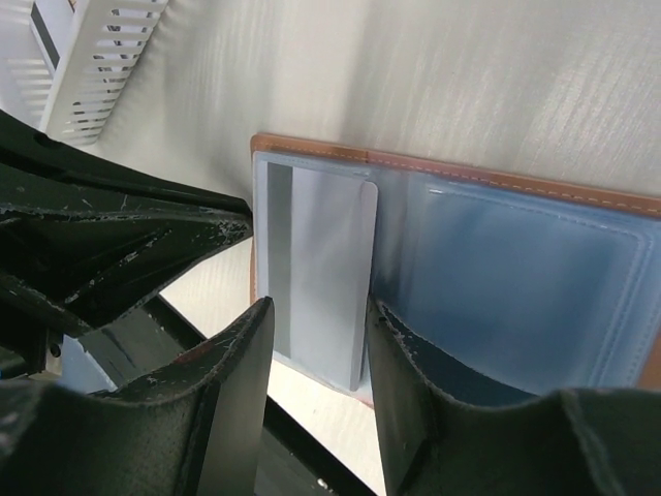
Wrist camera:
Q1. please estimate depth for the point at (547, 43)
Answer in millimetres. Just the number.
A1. 100

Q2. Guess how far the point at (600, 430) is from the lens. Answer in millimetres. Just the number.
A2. 32

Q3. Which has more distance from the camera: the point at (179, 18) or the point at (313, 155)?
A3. point at (179, 18)

